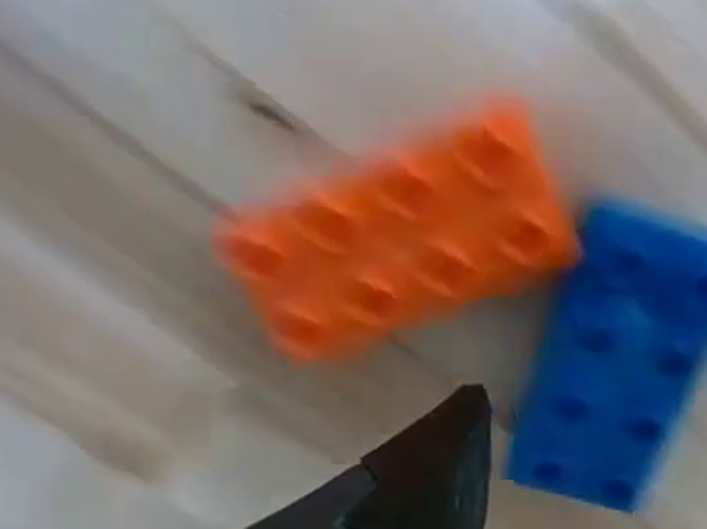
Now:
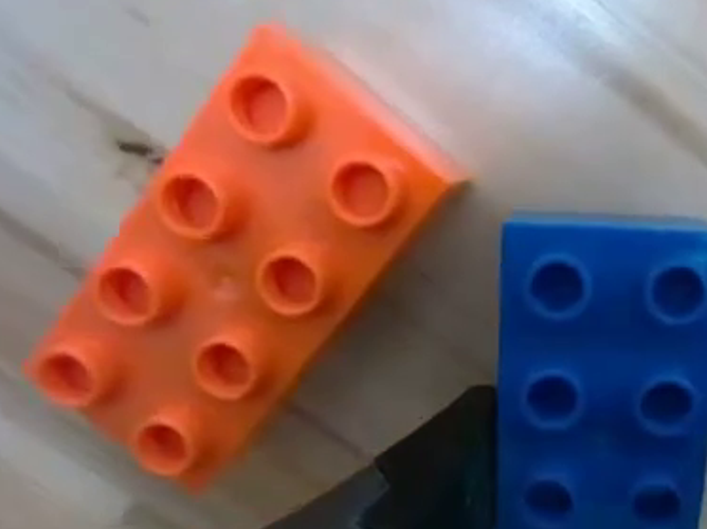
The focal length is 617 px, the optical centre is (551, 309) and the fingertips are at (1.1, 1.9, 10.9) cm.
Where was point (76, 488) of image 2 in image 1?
[189, 366]
